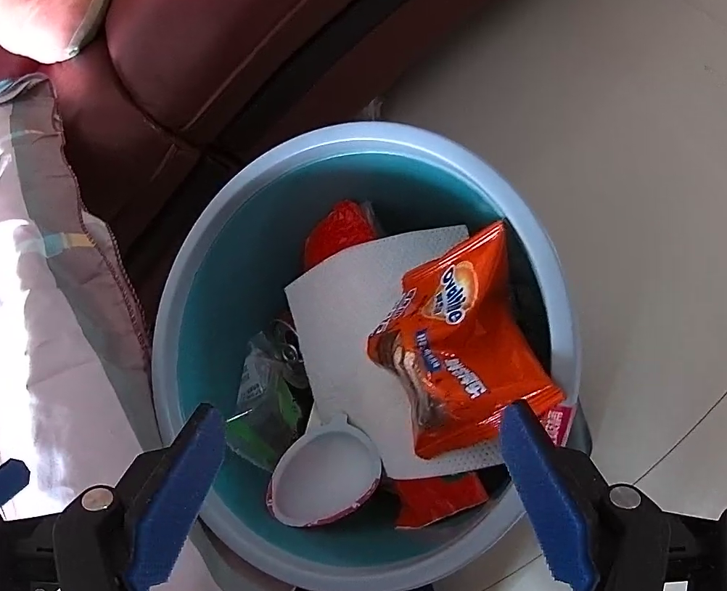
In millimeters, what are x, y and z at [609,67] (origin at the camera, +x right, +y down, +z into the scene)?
(400, -371, 577)

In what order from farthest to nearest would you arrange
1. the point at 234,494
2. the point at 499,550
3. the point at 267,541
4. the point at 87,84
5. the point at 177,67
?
the point at 499,550 > the point at 87,84 > the point at 177,67 > the point at 234,494 > the point at 267,541

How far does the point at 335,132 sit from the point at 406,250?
0.075 meters

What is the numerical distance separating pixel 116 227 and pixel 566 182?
61.3 centimetres

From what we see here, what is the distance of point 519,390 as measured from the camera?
153mm

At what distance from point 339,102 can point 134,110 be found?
0.279 metres

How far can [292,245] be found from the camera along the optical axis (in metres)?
0.303

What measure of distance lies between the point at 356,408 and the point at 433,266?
0.312ft

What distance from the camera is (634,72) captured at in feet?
1.826

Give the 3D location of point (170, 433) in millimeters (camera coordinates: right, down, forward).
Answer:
(-111, 79, 231)

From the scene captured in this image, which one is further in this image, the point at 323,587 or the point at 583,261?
the point at 583,261

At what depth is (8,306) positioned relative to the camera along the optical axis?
251 millimetres

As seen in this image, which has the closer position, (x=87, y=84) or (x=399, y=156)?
(x=399, y=156)

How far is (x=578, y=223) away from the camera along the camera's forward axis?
56.8 centimetres

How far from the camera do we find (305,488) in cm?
24.2

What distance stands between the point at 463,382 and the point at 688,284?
1.679 ft

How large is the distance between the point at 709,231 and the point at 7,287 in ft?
2.562

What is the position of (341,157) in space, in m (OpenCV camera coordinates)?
(-0.012, -0.074, 0.231)

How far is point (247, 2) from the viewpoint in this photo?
1.280ft

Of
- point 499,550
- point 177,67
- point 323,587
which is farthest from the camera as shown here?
point 499,550

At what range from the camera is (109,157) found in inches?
17.11

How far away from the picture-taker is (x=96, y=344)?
23.3cm

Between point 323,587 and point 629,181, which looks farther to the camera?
point 629,181
